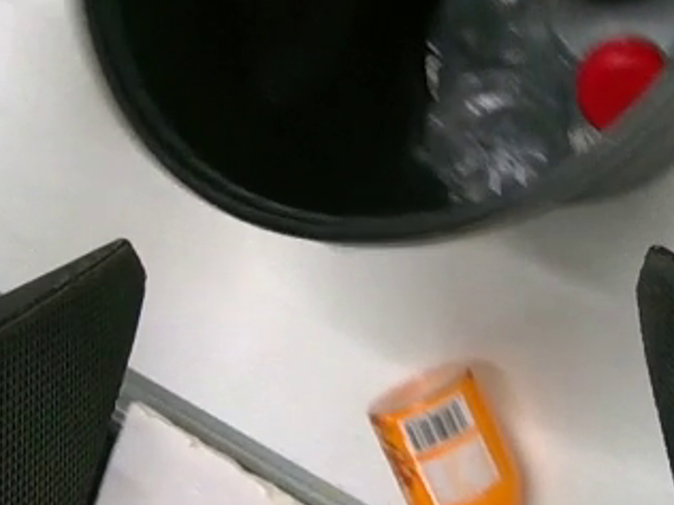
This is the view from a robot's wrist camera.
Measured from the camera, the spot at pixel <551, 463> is 479 millimeters away.
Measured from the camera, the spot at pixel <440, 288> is 513 millimeters away.
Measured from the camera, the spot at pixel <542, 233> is 481 millimeters away.
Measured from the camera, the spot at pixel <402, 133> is 446 millimeters away.
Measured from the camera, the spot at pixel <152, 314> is 622 millimeters away.
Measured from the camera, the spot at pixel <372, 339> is 535 millimeters away.
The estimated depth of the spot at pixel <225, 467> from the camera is 583 millimeters.
